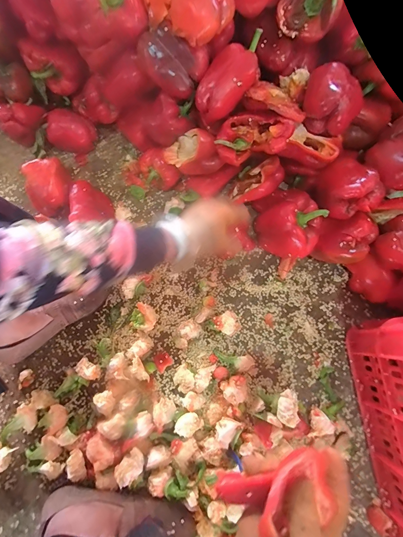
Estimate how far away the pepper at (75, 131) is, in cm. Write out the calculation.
Edges: (45, 131), (96, 131)
Physical size ≈ 11.1 cm
Apparent size = 96 - 45 = 51 px
Focal length ≈ 280 px
Distance = focal length · physical size / apparent size = 280 · 11.1 / 51 = 60.9 cm
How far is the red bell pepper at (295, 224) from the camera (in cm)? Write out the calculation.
Edges: (256, 216), (326, 216)
Physical size ≈ 13.1 cm
Apparent size = 326 - 256 = 70 px
Distance = focal length · physical size / apparent size = 280 · 13.1 / 70 = 52.4 cm
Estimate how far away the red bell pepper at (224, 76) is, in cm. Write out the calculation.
Edges: (262, 30), (197, 110)
Physical size ≈ 16.4 cm
Apparent size = √((262 - 197)² + (110 - 30)²) = 103 px
Distance = focal length · physical size / apparent size = 280 · 16.4 / 103 = 44.6 cm
